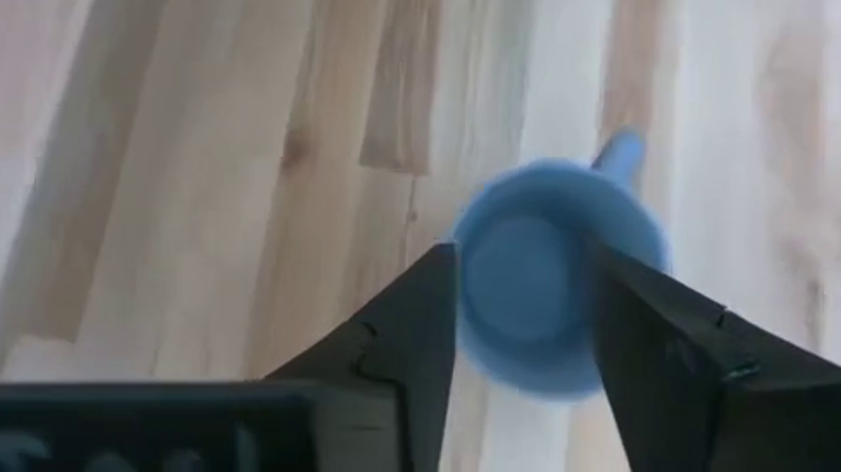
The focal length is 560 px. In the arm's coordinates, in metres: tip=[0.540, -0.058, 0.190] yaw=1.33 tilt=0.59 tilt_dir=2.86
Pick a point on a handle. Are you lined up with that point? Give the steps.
Handle: pixel (617, 159)
Spot straight below the gripper: (473, 281)
Offset right in the picture ≈ 0.056 m
Offset up in the picture ≈ 0.049 m
Picture right, in the arm's axes = (cos(yaw), sin(yaw)) = (cos(1.33), sin(1.33)) = (0.238, 0.971)
Picture up, in the arm's axes = (-sin(yaw), cos(yaw)) = (-0.971, 0.238)
Move = offset right · picture right + offset up · picture up = 0.056 · (0.238, 0.971) + 0.049 · (-0.971, 0.238) = (-0.034, 0.066) m
Target = tip + move = (0.540, -0.058) + (-0.034, 0.066) = (0.506, 0.008) m
Distance to move = √((-0.034)² + 0.066²) = 0.074 m
Lined up (within 0.02 m)? 0.074 ≥ 0.02, so no
